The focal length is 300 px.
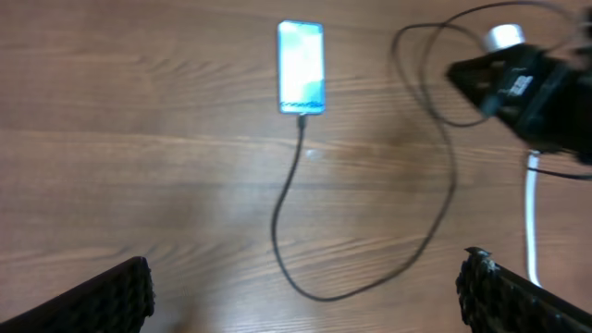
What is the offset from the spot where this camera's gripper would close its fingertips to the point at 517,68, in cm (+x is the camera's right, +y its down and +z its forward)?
(19.4, -11.9, 16.4)

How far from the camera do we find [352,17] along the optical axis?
0.54m

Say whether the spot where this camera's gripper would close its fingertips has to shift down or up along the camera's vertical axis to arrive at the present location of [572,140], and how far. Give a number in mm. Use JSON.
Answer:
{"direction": "up", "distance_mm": 57}

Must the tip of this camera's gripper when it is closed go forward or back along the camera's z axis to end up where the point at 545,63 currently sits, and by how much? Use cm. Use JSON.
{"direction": "forward", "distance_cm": 16.4}

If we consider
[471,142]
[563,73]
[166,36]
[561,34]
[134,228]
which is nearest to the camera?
[563,73]

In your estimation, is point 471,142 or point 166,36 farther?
point 471,142

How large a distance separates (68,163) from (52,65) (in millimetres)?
143

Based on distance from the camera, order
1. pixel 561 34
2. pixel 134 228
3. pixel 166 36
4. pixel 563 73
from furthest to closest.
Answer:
pixel 561 34, pixel 166 36, pixel 134 228, pixel 563 73

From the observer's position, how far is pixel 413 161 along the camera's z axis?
54.3 centimetres

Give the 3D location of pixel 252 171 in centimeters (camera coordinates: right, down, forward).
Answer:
(-6.9, 0.7, 47.3)

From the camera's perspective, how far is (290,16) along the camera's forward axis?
0.52 metres

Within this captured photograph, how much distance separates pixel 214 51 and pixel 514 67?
40.1 cm

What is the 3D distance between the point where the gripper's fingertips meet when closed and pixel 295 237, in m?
0.39

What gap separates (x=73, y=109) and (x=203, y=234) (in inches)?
10.08

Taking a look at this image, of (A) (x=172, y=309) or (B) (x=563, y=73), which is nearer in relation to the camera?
(B) (x=563, y=73)

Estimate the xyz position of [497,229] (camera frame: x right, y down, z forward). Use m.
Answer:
(0.383, 0.120, 0.570)

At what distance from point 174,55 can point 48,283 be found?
1.192 ft

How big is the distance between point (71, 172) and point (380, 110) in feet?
1.61

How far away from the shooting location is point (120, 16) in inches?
17.74

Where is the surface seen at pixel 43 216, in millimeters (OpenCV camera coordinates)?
(-341, 67, 401)

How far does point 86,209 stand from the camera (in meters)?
0.41

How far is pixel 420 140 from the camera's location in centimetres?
55.0

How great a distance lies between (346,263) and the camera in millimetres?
495

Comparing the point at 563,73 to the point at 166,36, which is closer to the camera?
the point at 563,73

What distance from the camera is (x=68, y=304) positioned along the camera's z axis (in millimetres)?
62

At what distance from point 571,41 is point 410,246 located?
610 mm

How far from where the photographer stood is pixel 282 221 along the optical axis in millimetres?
476
